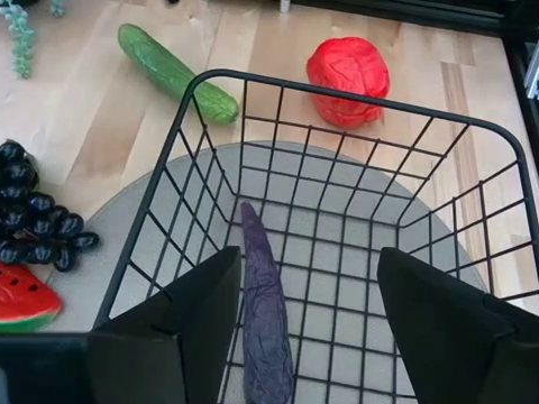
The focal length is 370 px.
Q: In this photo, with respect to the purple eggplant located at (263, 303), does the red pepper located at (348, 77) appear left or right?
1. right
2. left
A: 1. right
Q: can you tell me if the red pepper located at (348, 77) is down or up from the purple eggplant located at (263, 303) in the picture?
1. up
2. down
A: 1. up
